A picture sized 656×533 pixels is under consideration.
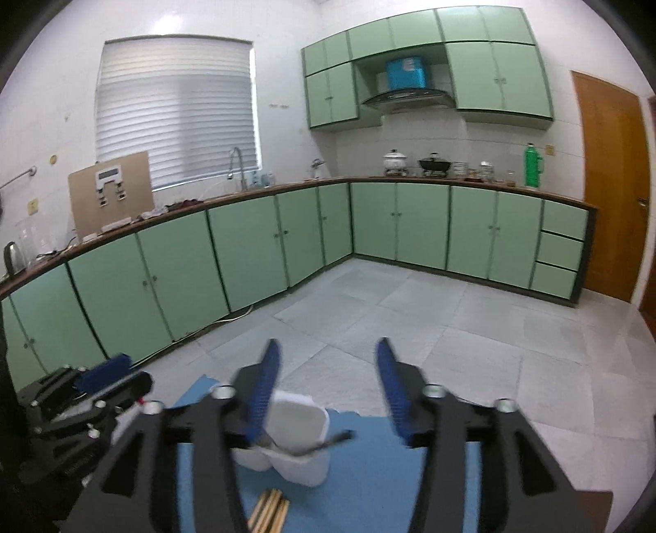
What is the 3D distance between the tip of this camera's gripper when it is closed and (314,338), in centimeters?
124.0

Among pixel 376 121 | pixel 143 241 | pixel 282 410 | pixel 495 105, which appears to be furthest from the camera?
pixel 376 121

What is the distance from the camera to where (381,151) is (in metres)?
2.350

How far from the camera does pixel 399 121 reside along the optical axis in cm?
208.4

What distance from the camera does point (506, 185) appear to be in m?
1.333

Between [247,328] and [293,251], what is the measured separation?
25.50 inches

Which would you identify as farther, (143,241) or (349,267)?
(349,267)

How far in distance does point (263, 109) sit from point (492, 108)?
189.7cm

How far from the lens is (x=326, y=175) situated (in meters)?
2.592

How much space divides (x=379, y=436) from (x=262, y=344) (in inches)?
43.34

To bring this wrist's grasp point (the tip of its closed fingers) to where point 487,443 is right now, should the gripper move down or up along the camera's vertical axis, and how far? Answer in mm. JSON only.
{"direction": "down", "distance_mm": 22}

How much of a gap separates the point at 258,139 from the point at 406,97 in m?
1.311

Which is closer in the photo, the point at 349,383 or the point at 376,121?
the point at 349,383

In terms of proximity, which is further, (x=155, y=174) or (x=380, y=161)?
(x=380, y=161)

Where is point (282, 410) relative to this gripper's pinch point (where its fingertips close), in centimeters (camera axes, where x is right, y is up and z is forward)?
(-5.0, -10.6, 11.4)

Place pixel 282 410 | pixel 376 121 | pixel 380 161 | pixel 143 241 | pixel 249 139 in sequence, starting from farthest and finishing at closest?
1. pixel 380 161
2. pixel 376 121
3. pixel 249 139
4. pixel 143 241
5. pixel 282 410

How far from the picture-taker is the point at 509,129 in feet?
4.723

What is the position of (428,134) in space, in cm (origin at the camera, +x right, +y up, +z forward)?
(95.4, 136.0, 196.1)

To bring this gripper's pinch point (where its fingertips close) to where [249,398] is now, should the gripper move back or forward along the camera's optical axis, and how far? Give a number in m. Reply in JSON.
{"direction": "back", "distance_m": 0.044}

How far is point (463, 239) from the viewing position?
5.490 feet

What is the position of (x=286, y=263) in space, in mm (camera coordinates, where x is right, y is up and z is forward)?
(-291, 108, 1765)

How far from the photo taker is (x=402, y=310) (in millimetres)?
1499

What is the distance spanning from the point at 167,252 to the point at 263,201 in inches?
26.56

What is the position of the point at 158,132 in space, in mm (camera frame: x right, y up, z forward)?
(-1204, 1043, 1263)

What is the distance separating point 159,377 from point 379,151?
8.830 ft

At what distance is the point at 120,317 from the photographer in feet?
3.168

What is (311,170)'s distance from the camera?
2463mm
